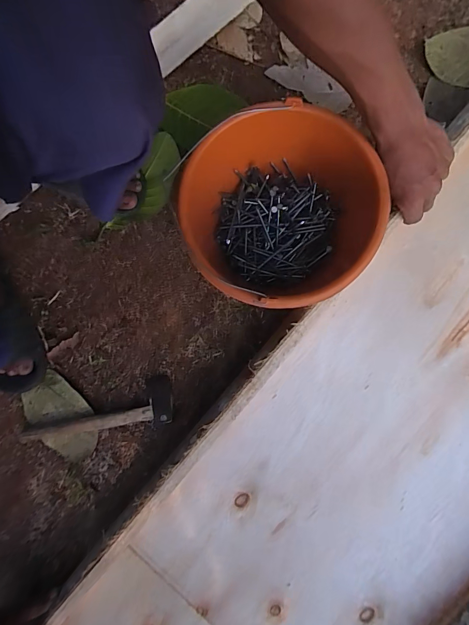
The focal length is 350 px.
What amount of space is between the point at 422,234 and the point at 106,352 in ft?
1.777

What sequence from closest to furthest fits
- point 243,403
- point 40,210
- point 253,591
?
point 243,403, point 253,591, point 40,210

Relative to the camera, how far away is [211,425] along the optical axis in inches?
20.17

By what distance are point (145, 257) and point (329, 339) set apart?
33.8 cm

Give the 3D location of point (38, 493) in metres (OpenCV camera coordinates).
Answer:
(-0.342, 0.316, 0.617)

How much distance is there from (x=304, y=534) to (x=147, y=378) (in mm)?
353

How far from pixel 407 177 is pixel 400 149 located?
0.116ft

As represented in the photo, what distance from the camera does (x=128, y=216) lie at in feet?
1.999

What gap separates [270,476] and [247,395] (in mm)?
157

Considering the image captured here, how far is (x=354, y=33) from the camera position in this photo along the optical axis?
296 mm

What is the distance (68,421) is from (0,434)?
5.48 inches

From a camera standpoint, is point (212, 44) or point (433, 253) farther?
point (212, 44)

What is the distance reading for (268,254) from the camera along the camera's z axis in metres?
0.525

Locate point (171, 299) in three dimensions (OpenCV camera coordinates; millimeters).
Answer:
(-107, -21, 601)

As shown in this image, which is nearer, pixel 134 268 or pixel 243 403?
pixel 243 403

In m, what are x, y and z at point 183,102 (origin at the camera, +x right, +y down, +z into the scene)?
(-0.087, -0.358, 0.604)

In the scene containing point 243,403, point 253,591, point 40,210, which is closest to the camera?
point 243,403

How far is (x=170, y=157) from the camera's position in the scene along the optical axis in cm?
60.5

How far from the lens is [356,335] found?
55.6 centimetres

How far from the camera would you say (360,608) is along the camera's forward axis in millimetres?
548

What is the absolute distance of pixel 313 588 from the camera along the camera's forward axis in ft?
1.820

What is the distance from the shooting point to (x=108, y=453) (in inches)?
23.92

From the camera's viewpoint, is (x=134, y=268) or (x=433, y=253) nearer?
(x=433, y=253)
